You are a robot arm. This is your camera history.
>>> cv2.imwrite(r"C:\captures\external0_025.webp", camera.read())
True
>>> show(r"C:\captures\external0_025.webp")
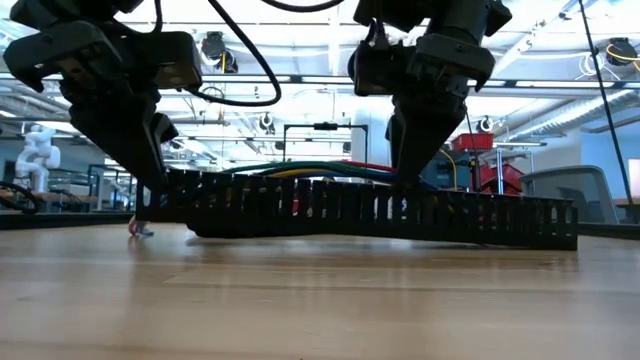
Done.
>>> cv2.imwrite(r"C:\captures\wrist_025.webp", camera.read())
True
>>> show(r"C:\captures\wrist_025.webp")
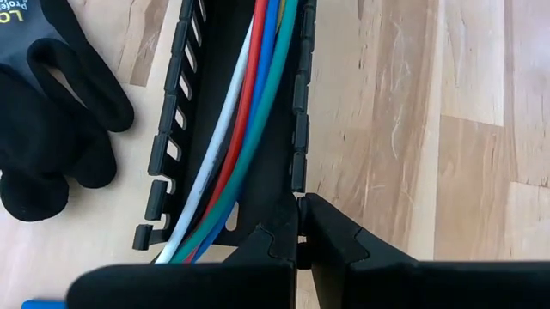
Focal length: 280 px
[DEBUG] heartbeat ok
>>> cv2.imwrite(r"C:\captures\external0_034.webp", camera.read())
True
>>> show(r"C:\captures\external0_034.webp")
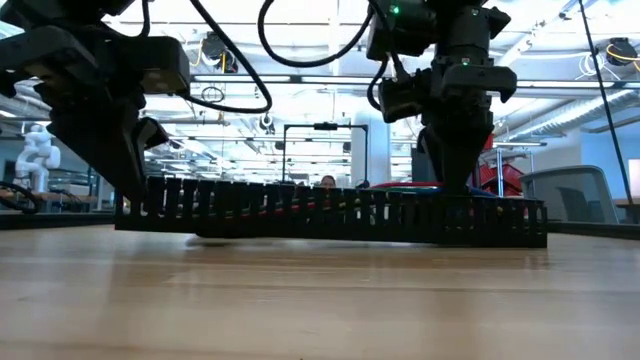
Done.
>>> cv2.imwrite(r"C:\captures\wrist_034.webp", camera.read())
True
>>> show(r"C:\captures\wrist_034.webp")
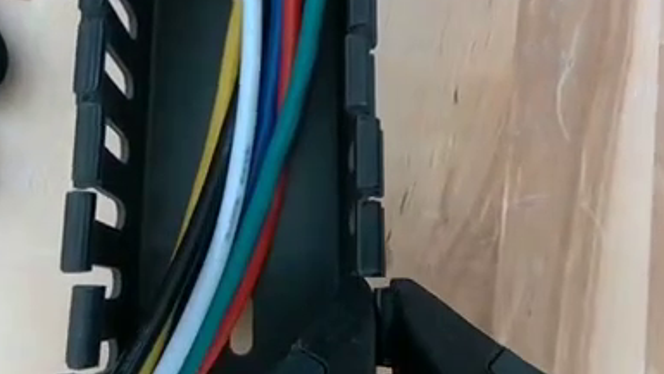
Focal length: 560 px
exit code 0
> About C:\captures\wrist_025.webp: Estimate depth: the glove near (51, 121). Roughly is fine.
Looks like 131 millimetres.
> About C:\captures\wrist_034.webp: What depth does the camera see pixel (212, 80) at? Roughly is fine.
It's roughly 142 millimetres from the lens.
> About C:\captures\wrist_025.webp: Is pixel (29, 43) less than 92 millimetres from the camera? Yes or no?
No
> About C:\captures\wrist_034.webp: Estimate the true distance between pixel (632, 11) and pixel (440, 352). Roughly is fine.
That's roughly 143 millimetres.
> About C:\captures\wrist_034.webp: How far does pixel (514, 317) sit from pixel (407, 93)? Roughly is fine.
Roughly 68 millimetres.
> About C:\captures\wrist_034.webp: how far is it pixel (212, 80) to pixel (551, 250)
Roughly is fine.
My estimate is 101 millimetres.
